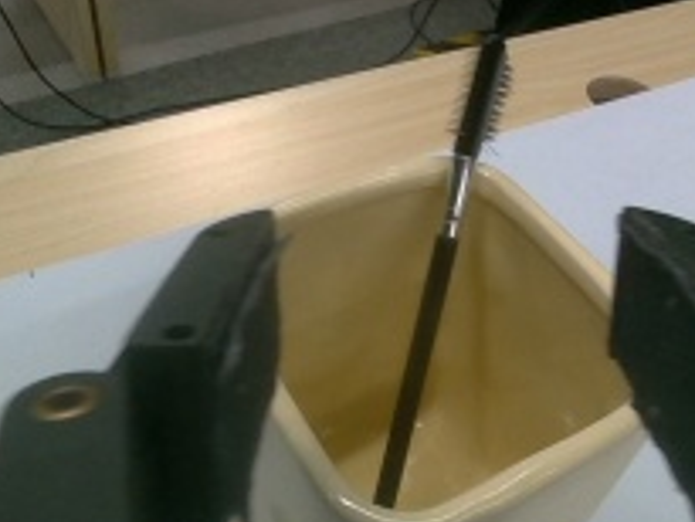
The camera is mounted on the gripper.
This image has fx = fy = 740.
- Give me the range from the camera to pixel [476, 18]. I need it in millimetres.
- 1830 millimetres
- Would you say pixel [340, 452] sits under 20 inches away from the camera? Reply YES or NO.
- YES
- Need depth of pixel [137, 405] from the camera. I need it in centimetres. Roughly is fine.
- 7 centimetres
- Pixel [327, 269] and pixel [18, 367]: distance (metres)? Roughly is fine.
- 0.13 metres
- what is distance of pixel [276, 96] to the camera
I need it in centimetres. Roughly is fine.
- 41 centimetres
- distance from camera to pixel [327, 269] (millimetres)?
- 185 millimetres
